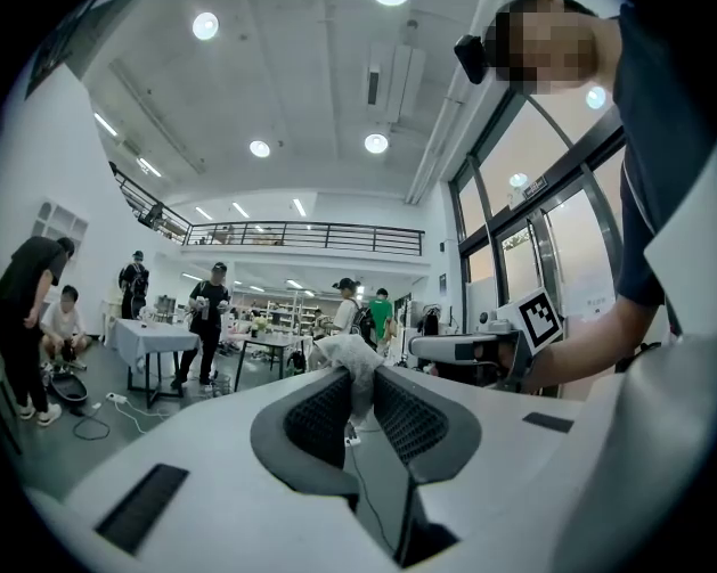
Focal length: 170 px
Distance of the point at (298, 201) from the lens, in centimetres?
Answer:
691.0 centimetres.
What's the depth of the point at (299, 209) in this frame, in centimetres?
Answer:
744.2 centimetres.
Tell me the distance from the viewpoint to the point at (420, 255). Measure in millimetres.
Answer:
5122 millimetres.
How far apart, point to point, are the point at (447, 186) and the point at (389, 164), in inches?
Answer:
86.7 inches.
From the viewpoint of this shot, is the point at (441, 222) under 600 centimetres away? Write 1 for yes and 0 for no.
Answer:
1
